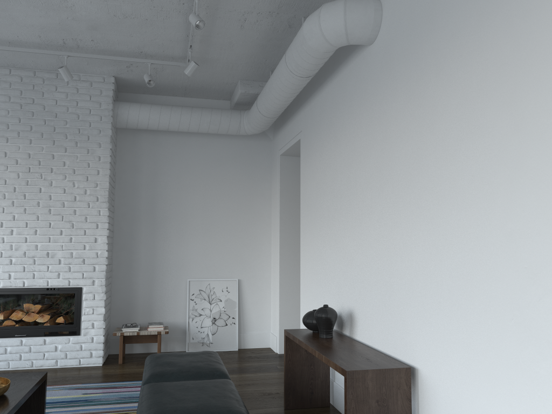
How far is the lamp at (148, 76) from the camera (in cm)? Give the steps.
Opposite edges: (148, 63), (153, 86)
Physical size ≈ 23.8 cm
Apparent size = √((153 − 148)² + (86 − 63)²) = 24 px
Focal length ≈ 480 px
Distance from the camera = focal length × physical size ÷ apparent size = 480 × 23.8 ÷ 24 = 476.0 cm
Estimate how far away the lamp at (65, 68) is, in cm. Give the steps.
Opposite edges: (65, 55), (71, 79)
Physical size ≈ 24.3 cm
Apparent size = √((71 − 65)² + (79 − 55)²) = 25 px
Distance from the camera = focal length × physical size ÷ apparent size = 480 × 24.3 ÷ 25 = 466.6 cm
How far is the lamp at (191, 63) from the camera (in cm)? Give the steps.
Opposite edges: (191, 46), (185, 74)
Physical size ≈ 27.6 cm
Apparent size = √((191 − 185)² + (74 − 46)²) = 29 px
Distance from the camera = focal length × physical size ÷ apparent size = 480 × 27.6 ÷ 29 = 456.8 cm
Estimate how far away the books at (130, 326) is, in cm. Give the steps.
Opposite edges: (122, 325), (139, 326)
Physical size ≈ 20.0 cm
Apparent size = √((139 − 122)² + (326 − 325)²) = 17 px
Distance from the camera = focal length × physical size ÷ apparent size = 480 × 20.0 ÷ 17 = 564.7 cm
